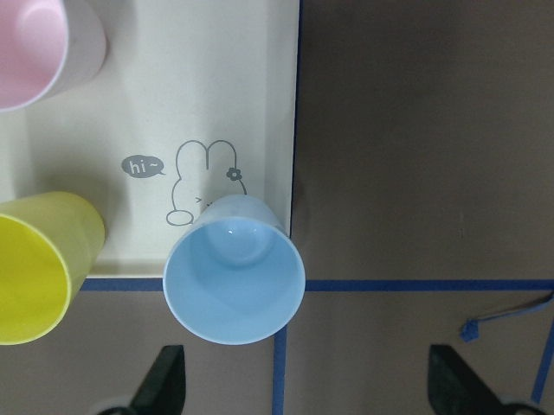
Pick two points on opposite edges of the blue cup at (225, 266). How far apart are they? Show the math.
True size ≈ 7.7 cm
Opposite edges: (192, 225), (277, 331)
Size in pixels = √((277 - 192)² + (331 - 225)²) = 136 px
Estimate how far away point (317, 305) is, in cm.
32.3
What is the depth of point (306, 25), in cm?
26.0
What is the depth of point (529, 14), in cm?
26.7
